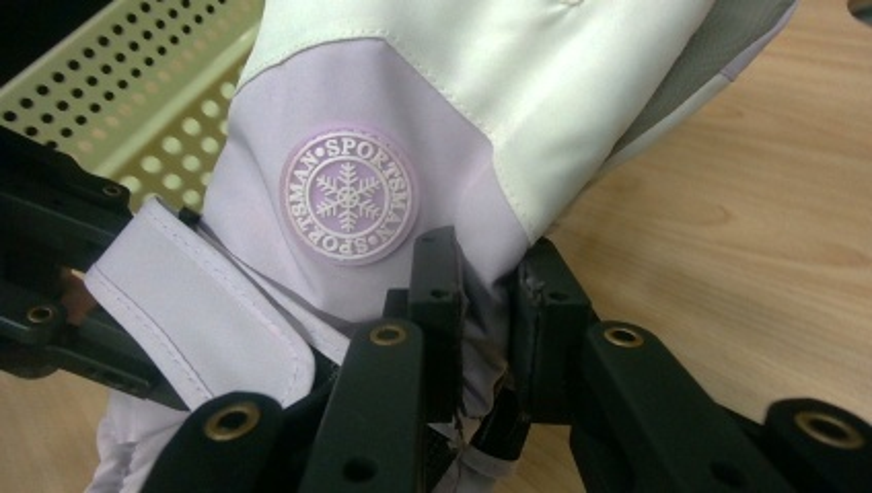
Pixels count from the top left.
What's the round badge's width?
Around 29 mm

